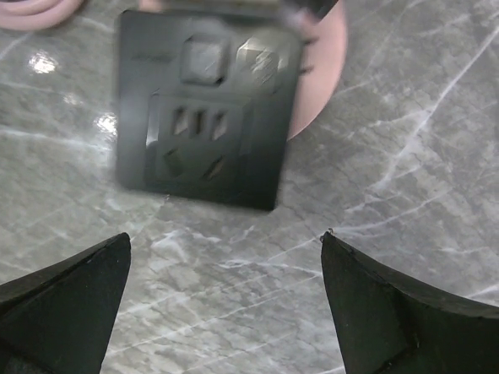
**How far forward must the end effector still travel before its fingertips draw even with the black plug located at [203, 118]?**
0.005 metres

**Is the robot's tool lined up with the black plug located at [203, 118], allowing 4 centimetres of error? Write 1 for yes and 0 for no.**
0

